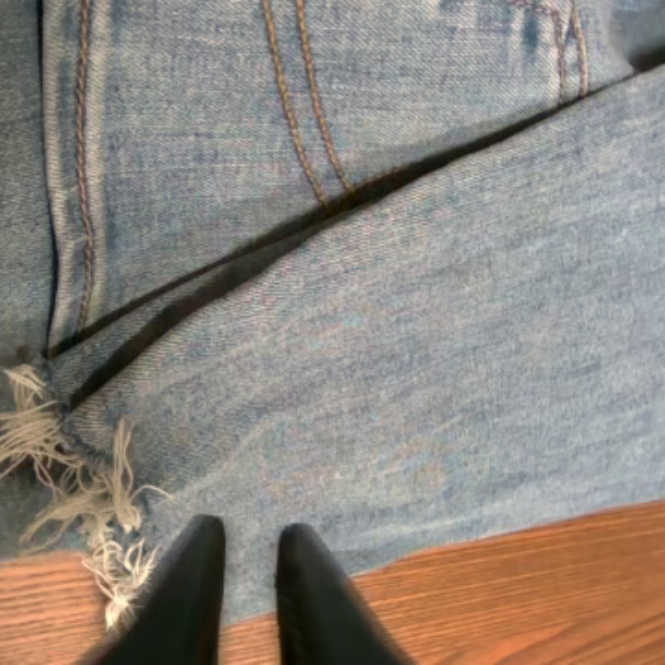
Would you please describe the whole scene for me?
Faded blue denim with brown-orange stitching lies folded on a brown wood-grain surface. Loose pale threads hang from a frayed edge on the left. Two dark gripper fingers reach in from the bottom of the view.
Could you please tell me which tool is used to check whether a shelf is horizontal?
A spirit level
After a 10 cm push forward along its pointing axis, is the end effector still shy of the frayed hem at pixel column 61, row 470? Answer yes or no.
No
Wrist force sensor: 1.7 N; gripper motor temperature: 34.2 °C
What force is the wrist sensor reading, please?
1.7 N
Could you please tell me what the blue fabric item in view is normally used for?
It is normally worn as clothing.
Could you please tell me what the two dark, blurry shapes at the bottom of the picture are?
The gripper's fingers
